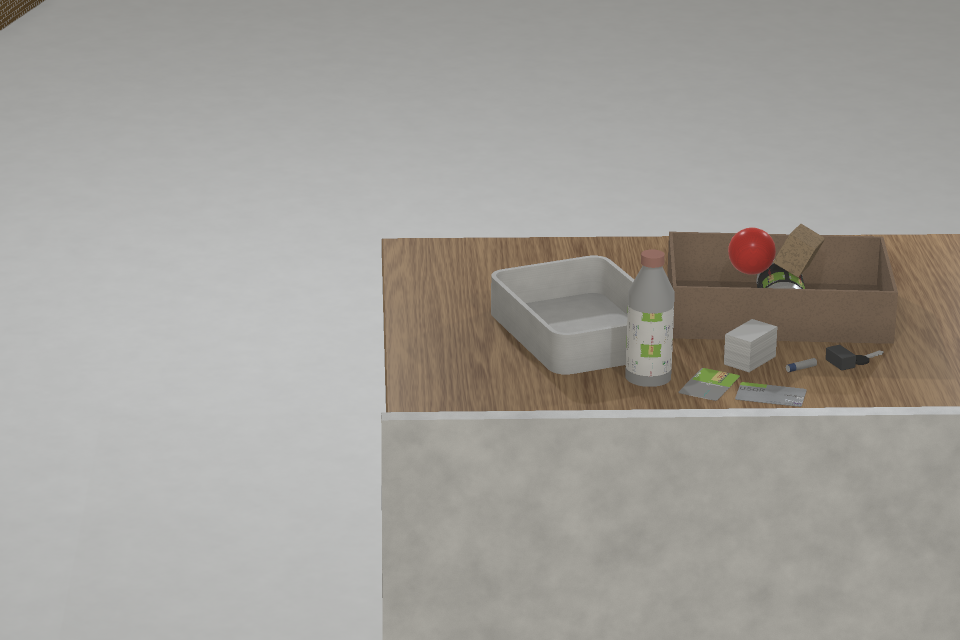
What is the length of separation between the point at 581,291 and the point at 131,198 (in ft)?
8.29

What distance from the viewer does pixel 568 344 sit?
3.53m

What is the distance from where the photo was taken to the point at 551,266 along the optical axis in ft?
12.30

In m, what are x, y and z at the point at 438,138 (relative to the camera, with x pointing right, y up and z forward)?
(-0.100, 0.436, 6.506)

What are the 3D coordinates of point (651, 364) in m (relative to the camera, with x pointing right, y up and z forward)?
(0.222, -0.058, 3.505)

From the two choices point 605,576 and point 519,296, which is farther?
point 519,296

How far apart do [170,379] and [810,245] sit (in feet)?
6.23

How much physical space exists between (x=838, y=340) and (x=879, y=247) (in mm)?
215

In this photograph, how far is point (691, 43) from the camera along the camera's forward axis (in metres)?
7.20

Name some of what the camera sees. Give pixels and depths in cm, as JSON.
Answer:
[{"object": "block", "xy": [750, 345], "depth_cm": 354.6}, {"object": "card", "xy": [709, 384], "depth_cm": 352.4}]

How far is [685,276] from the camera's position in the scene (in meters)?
3.83

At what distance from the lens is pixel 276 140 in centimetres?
648.3

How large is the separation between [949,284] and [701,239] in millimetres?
360

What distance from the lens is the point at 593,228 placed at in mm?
5984

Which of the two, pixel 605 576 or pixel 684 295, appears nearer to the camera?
pixel 605 576

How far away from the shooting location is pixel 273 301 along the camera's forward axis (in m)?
5.60

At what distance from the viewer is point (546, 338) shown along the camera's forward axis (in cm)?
355.4
